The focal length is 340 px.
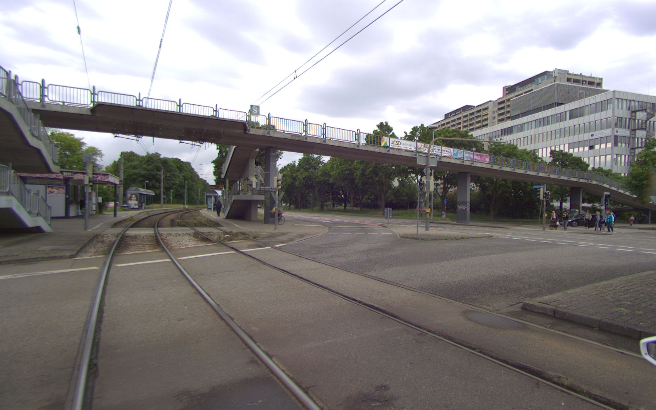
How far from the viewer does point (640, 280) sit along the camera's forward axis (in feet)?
21.3

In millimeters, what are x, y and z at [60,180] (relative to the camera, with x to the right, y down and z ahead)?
(-18084, -1728, 22576)

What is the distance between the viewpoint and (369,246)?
447 inches

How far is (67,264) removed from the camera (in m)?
7.71

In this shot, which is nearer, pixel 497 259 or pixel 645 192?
pixel 497 259

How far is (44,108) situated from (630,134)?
97.9m

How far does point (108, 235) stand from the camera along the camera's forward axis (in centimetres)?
1505

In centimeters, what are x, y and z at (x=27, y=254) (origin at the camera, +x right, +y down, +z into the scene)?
(-759, 112, 842)

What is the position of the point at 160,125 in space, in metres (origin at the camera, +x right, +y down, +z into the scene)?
(-9.84, -4.58, 19.46)

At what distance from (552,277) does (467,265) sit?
1808 millimetres

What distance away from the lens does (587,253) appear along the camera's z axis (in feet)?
33.6

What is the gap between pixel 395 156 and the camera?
28.1 meters

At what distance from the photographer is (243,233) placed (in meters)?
15.8

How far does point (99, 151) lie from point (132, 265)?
285 feet

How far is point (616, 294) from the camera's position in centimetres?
545

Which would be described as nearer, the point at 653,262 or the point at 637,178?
the point at 653,262

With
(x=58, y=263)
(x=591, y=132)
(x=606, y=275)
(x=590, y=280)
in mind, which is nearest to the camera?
(x=590, y=280)

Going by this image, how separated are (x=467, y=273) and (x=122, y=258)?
8494 millimetres

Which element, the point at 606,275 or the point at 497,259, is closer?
the point at 606,275

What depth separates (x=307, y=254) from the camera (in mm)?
10093

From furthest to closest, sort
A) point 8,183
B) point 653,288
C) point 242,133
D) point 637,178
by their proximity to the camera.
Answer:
1. point 637,178
2. point 242,133
3. point 8,183
4. point 653,288

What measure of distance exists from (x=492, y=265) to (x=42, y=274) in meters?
9.81

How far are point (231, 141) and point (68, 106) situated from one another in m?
8.72
